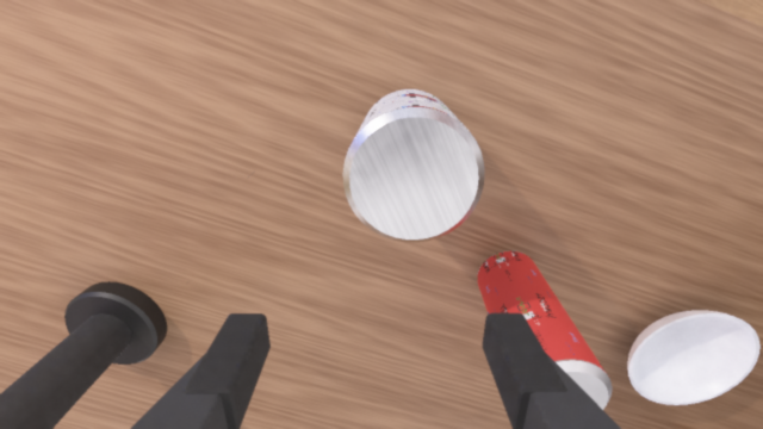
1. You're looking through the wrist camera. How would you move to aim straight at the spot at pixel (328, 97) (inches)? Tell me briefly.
1.4 inches to the left and 1.8 inches up, roughly.
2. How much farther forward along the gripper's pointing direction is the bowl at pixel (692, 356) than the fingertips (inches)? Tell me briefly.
Around 7.6 inches forward.
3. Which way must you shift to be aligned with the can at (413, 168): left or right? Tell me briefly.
Right, no doubt.
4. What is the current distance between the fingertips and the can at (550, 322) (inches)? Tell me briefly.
6.9 inches.
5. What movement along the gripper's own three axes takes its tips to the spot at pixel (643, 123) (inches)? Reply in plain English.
Roughly 7.9 inches to the right, 1.1 inches up and 7.8 inches forward.
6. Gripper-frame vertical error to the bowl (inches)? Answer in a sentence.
The bowl is 7.7 inches down.
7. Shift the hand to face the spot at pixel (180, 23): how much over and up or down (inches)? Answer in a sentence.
I'd say 5.5 inches to the left and 3.8 inches up.
